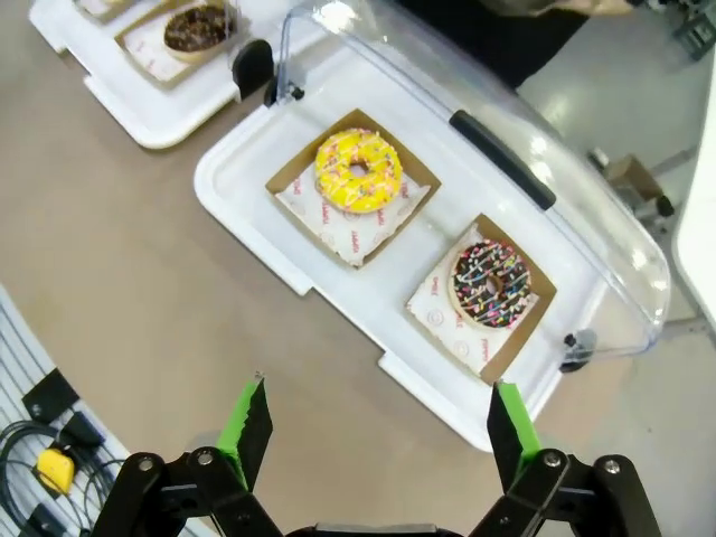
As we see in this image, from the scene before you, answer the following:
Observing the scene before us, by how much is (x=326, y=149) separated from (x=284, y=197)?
0.067m

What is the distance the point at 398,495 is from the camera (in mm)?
390

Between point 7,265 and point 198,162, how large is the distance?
0.277 metres

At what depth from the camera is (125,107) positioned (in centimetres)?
39.3

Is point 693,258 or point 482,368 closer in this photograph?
point 482,368

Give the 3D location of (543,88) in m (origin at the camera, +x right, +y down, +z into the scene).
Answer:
(0.890, -0.911, 1.671)

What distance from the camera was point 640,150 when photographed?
1.737 metres

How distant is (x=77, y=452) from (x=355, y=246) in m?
0.484

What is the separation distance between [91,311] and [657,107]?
282.8 centimetres

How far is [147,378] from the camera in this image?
1.215 ft

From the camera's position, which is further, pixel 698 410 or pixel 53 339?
pixel 698 410

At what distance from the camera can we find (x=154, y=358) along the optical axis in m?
0.376

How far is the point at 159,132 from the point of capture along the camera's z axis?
15.61 inches

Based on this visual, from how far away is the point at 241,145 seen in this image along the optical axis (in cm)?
40.7

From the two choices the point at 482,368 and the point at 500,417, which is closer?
the point at 500,417

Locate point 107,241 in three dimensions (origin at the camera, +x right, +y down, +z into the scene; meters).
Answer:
(-0.276, -0.041, 0.387)

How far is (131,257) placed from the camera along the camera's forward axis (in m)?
0.389

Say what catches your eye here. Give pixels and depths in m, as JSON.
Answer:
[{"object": "yellow donut", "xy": [356, 168], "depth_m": 0.442}, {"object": "sprinkled donut", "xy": [491, 283], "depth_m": 0.423}, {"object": "lid", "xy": [582, 214], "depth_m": 0.274}]
